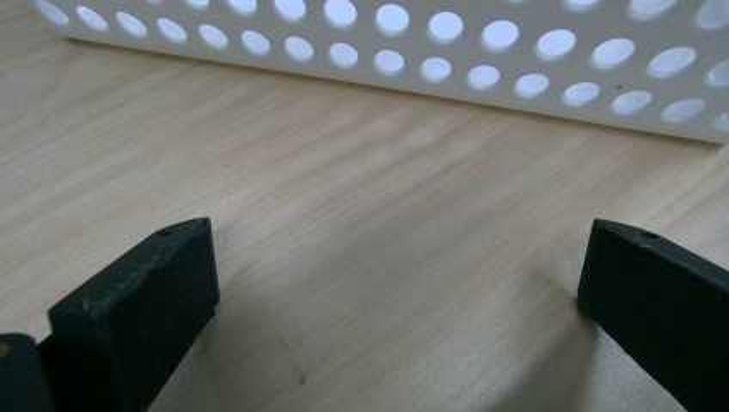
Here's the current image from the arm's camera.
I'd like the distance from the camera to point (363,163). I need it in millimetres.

116 mm.

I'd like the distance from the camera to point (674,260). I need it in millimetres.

61 mm.

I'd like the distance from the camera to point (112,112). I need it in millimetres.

124 mm.

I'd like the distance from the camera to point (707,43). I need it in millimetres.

86 mm.

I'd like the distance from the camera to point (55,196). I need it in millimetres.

110 mm.

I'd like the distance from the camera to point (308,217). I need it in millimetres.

107 mm.

